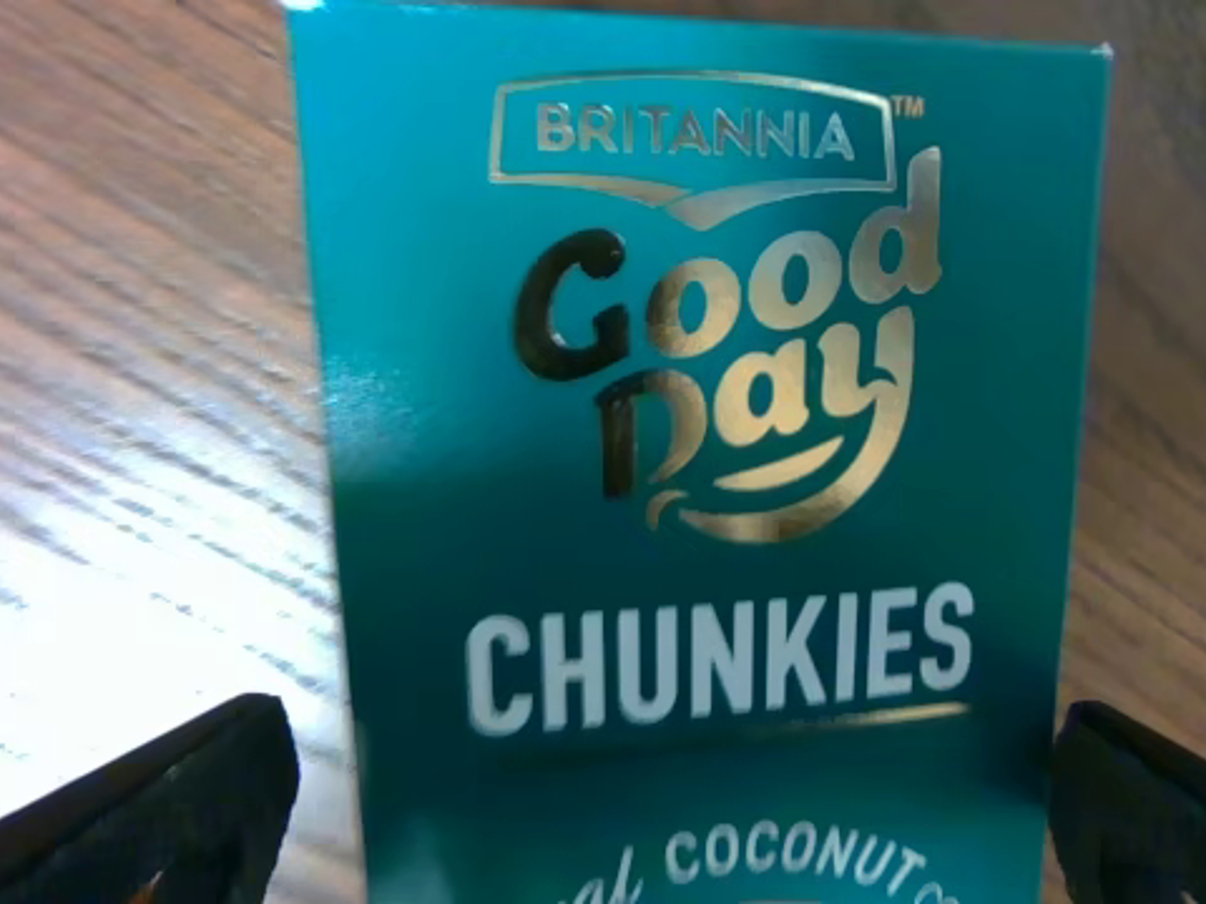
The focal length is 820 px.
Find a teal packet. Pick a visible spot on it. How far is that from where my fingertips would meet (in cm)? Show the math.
Where the fingertips would meet: at (656, 741), depth ≈ 9.5 cm
Teal packet: at (704, 239), depth ≈ 7.6 cm
Forward = object depth − fingertip depth = 7.6 − 9.5 = -1.9 cm
Right of the fingertips ≈ 0.5 cm
Down from the fingertips ≈ -5.3 cm
Total distance = √(forward² + right² + down²) = √((-1.9)² + 0.5² + (-5.3)²) = 5.7 cm
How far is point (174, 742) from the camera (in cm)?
7.8
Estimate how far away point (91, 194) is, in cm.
10.5
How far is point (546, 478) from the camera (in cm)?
7.7
